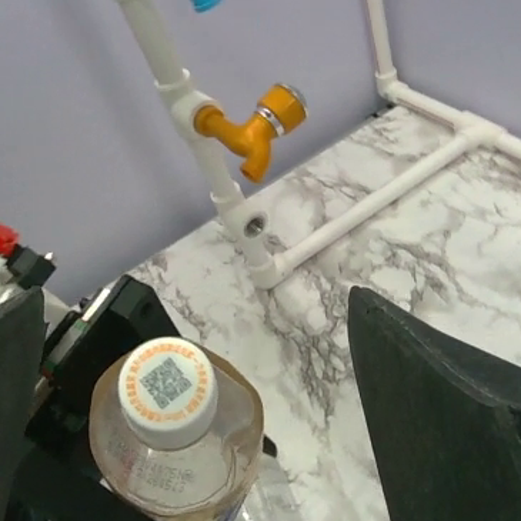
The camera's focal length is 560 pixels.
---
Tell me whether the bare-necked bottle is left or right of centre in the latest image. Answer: Left
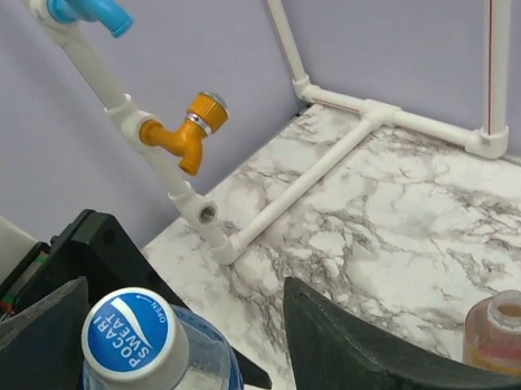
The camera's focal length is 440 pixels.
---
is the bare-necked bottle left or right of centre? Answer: Right
